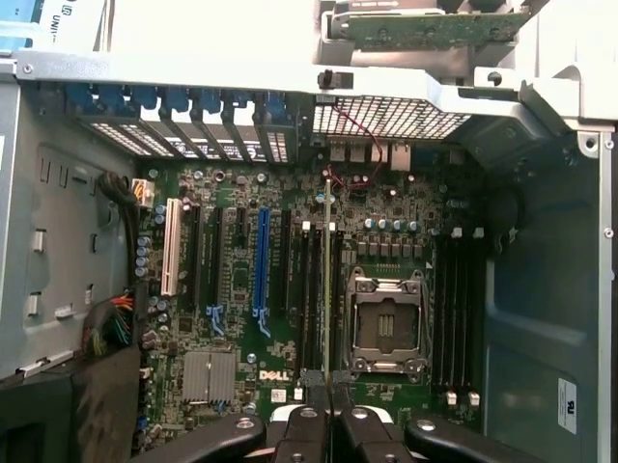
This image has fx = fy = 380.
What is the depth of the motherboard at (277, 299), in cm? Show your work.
Actual size: about 29.6 cm
Opposite edges: (149, 304), (472, 293)
Size in the image = sqrt((472 - 149)^2 + (304 - 293)^2) = 323 px
Distance = focal length * actual size / size in the image = 380 * 29.6 / 323 = 34.8 cm
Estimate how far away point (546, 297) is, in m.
0.269
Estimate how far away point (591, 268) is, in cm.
21.7
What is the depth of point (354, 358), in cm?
34.3
